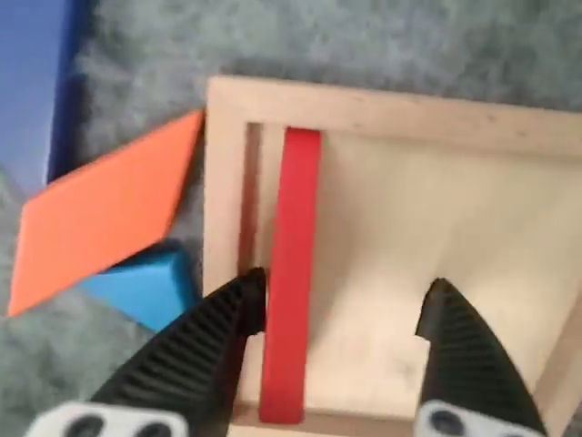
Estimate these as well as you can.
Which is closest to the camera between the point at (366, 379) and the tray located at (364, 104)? Closer: the tray located at (364, 104)
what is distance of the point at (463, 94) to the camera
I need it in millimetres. Maybe 103 mm.
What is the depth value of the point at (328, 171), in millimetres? The depth is 108 mm.
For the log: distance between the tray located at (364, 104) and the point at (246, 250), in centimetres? Around 5.1 cm.
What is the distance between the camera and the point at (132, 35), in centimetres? Close to 10.0 cm.
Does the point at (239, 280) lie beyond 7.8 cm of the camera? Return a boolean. true
